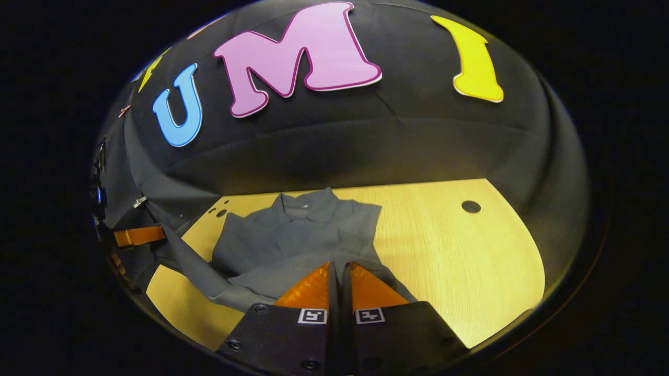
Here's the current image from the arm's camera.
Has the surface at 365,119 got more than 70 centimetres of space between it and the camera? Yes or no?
no
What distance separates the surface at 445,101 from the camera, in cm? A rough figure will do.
25 centimetres
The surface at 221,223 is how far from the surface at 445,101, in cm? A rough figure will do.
78 centimetres
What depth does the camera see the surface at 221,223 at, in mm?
495 millimetres
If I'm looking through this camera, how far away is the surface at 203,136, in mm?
368 millimetres
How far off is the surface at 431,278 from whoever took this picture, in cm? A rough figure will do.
21 centimetres
